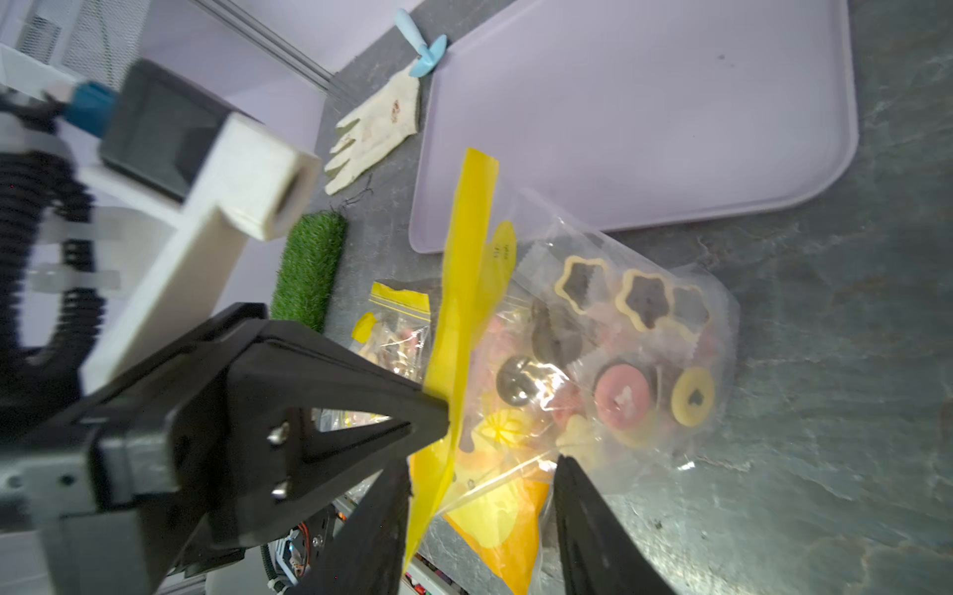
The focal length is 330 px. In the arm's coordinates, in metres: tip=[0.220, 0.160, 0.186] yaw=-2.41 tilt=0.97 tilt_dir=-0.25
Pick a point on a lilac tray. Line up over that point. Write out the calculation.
Lilac tray: pixel (660, 112)
Where the gripper would land: (644, 432)
Offset right in the image ≈ 0.041 m
Offset up in the image ≈ 0.219 m
Image right, in the arm's axes = (cos(yaw), sin(yaw)) = (cos(-2.41), sin(-2.41)) = (-0.744, -0.668)
Image up, in the arm's axes = (-sin(yaw), cos(yaw)) = (0.668, -0.744)
Move = offset right × image right + offset up × image up = 0.041 × (-0.744, -0.668) + 0.219 × (0.668, -0.744) = (0.116, -0.190) m
New position = tip + move = (0.220, 0.160) + (0.116, -0.190) = (0.336, -0.030) m
Length of the move = √(0.116² + (-0.190)²) = 0.223 m
Lined up before moving (within 0.02 m)? 0.223 ≥ 0.02, so no
